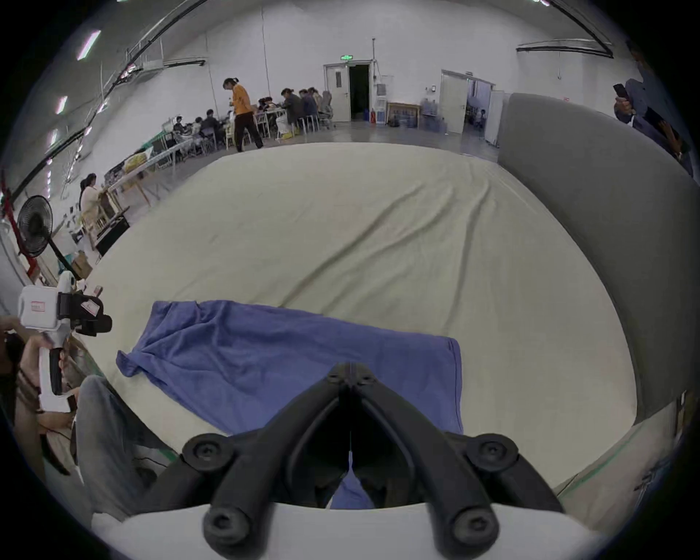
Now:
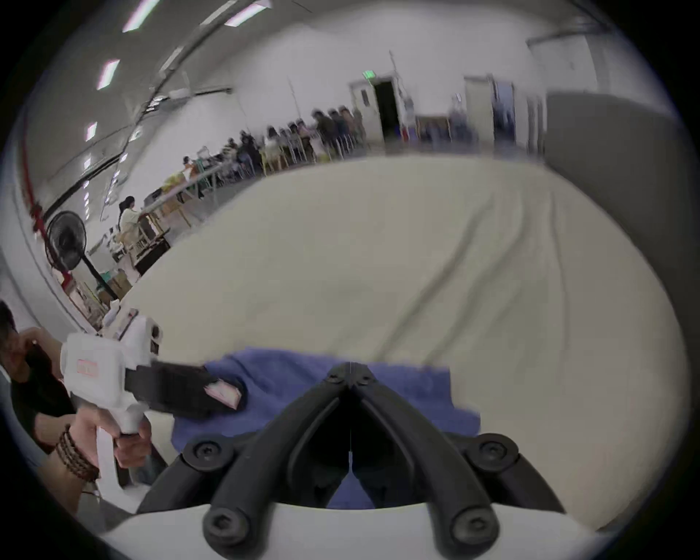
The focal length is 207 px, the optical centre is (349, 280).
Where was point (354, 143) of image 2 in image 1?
[320, 123]
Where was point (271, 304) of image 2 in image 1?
[210, 274]
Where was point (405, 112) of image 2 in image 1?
[376, 98]
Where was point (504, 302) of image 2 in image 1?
[394, 276]
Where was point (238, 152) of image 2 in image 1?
[202, 126]
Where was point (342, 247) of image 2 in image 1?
[272, 227]
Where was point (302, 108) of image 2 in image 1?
[273, 86]
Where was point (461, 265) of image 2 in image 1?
[364, 244]
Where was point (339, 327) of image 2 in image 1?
[257, 290]
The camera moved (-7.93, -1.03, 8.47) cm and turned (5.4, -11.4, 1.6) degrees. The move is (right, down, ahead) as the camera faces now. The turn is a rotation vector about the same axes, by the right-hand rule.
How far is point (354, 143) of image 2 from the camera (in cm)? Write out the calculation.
In image 1: (320, 123)
Lens distortion: too large to triangulate
Depth ≈ 482.2 cm
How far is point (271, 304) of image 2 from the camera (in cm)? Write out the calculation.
In image 1: (210, 274)
Lens distortion: too large to triangulate
Depth ≈ 34.8 cm
